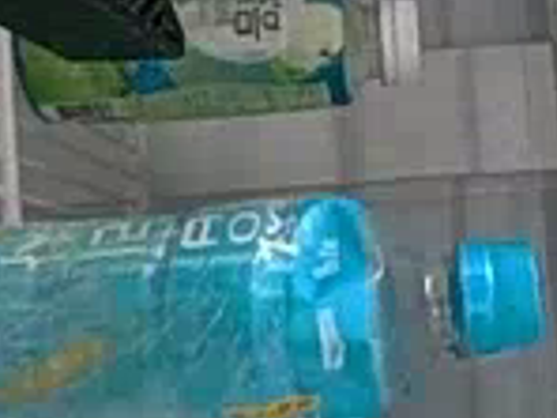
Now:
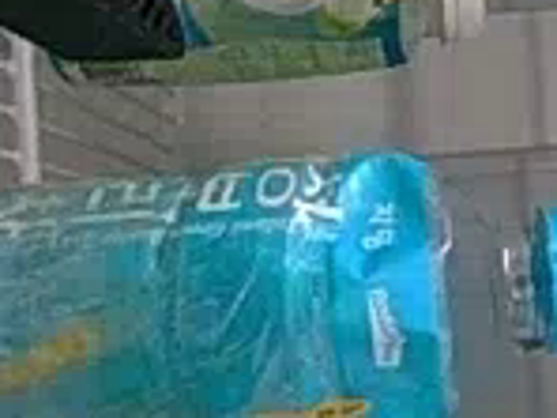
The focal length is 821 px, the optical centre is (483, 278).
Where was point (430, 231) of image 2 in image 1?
[366, 262]
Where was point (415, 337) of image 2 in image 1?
[354, 345]
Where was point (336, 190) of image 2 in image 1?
[292, 229]
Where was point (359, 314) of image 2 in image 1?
[311, 328]
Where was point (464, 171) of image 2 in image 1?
[403, 197]
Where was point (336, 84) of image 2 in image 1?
[288, 119]
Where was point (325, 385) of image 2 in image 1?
[284, 384]
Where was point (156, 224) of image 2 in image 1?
[148, 258]
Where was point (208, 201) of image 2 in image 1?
[190, 239]
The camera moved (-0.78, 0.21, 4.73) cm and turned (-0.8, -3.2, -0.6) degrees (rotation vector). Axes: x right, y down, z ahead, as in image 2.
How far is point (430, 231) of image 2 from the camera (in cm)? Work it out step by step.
Match in image 1: (366, 262)
Lens distortion: small
Without the rotation = (366, 262) rotated by (0.8, 3.2, 0.6) degrees = (413, 250)
Shift in y = 250 - 231 = 19 px
Pixels from centre = 250 - 278 = -28 px
Depth = (focal length * move down - pixels from centre * move ahead) / shift = (821 * 0.21 - (-28) * 4.73) / 19 = (172.41 - (-132.44)) / 19 = 304.85 / 19 = 16.0 cm
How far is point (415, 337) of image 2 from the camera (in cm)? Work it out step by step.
Match in image 1: (354, 345)
Lens distortion: small
Without the rotation = (354, 345) rotated by (0.8, 3.2, 0.6) degrees = (400, 332)
Shift in x = 400 - 415 = -15 px
Pixels from centre = 400 - 483 = -83 px
Depth = (focal length * move right - pixels from centre * move ahead) / shift = (821 * (-0.78) - (-83) * 4.73) / (-15) = (-640.38 - (-392.59)) / (-15) = -247.79 / (-15) = 16.5 cm
